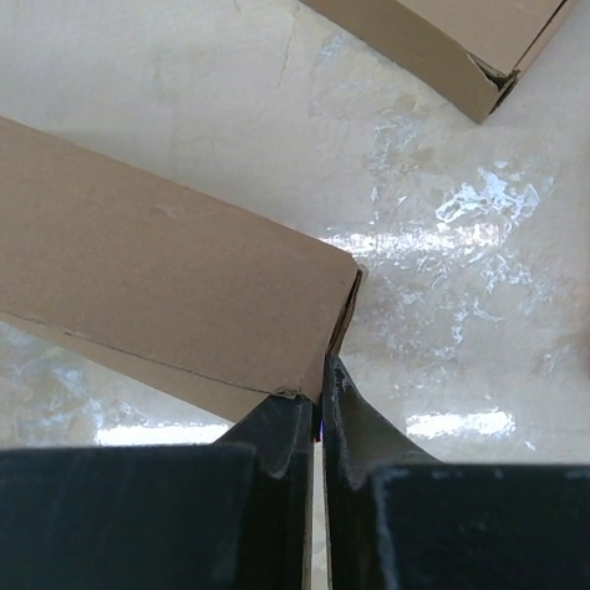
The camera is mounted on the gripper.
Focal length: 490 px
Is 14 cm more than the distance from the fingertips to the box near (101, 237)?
Yes
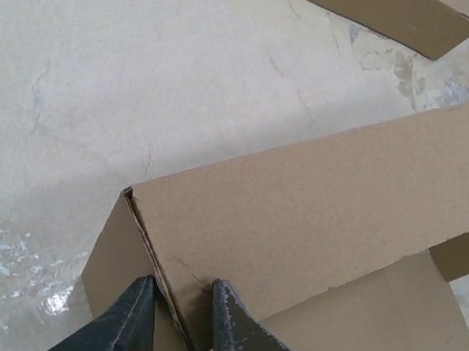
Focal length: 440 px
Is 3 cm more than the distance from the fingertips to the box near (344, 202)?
No
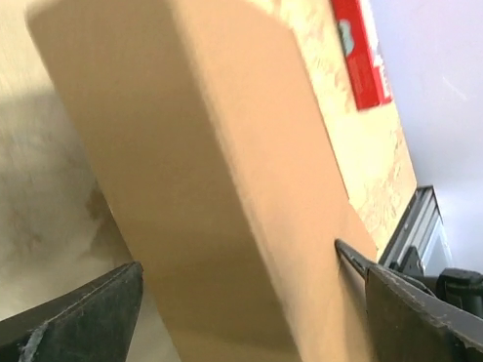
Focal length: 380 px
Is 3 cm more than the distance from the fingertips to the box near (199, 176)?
No
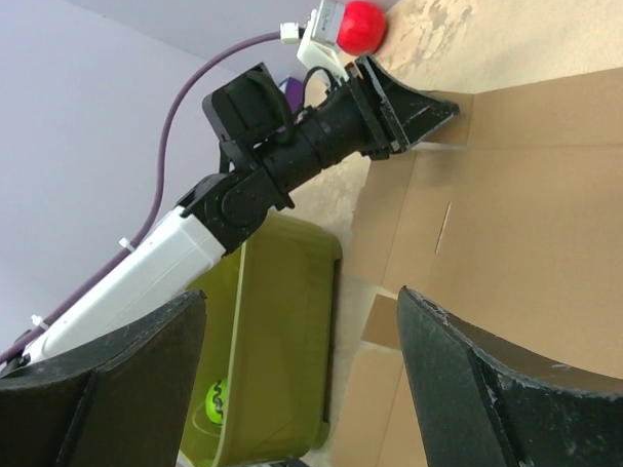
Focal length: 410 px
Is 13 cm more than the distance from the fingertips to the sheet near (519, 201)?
No
